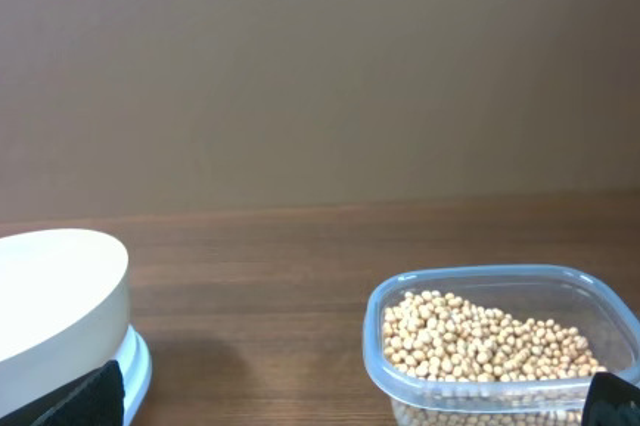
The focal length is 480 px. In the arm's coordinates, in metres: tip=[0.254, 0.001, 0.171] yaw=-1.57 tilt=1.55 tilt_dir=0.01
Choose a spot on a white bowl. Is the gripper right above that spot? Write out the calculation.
White bowl: pixel (11, 310)
Spot straight below the gripper: below the picture
Error right in the picture ≈ -0.276 m
Error up in the picture ≈ 0.224 m
Picture right, in the arm's axes = (cos(yaw), sin(yaw)) = (cos(-1.57), sin(-1.57)) = (0.001, -1.000)
Picture up, in the arm's axes = (-sin(yaw), cos(yaw)) = (1.000, 0.001)
Move = error right * picture right + error up * picture up = -0.276 * (0.001, -1.000) + 0.224 * (1.000, 0.001) = (0.224, 0.276) m
Goal = tip + move = (0.254, 0.001) + (0.224, 0.276) = (0.478, 0.277) m
Length of the move = sqrt(0.224^2 + 0.276^2) = 0.355 m
Lined up (within 0.02 m)? 0.355 >= 0.02, so no
